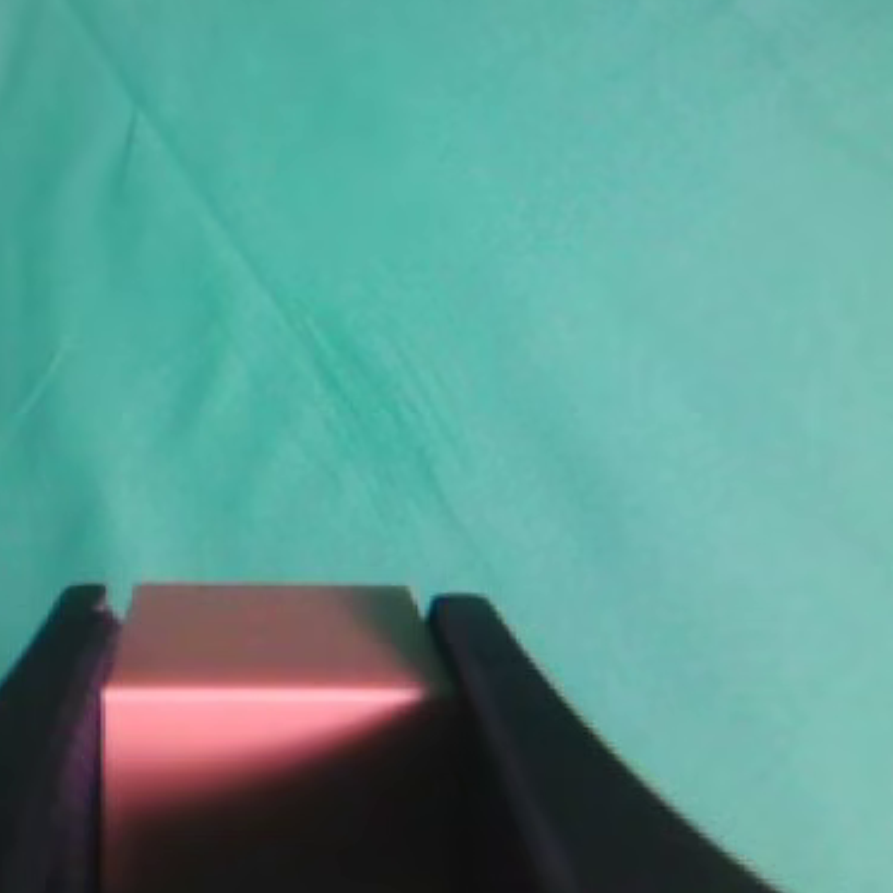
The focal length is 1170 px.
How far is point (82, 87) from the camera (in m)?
0.42
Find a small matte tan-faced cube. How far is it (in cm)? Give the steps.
Position in the image: (279, 716)
Endpoints: (104, 768), (450, 768)
Span in pixels = 450 − 104 = 346 px
True span ≈ 3.0 cm
Distance = focal length × true span / span in pixels = 1170 × 3.0 / 346 = 10.1 cm
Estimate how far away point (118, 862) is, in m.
0.10
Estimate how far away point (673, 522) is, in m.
0.31
